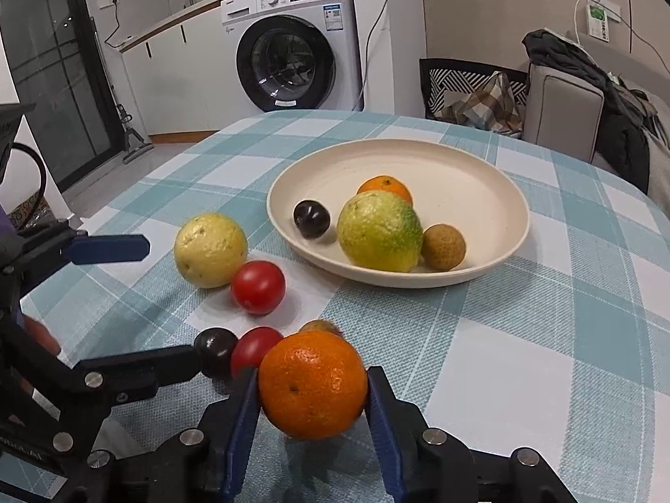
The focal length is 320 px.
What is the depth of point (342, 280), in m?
0.20
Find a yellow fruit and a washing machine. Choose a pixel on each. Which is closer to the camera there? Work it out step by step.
Yellow fruit: at (210, 246), depth ≈ 17.8 cm
Washing machine: at (291, 33), depth ≈ 92.9 cm
Depths: 17.8 < 92.9
Closer: yellow fruit
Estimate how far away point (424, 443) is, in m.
0.08
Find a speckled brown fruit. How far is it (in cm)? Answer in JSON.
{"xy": [443, 251], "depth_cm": 17.4}
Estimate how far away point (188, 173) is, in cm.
36.5
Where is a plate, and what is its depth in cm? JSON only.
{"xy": [457, 189], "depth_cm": 24.6}
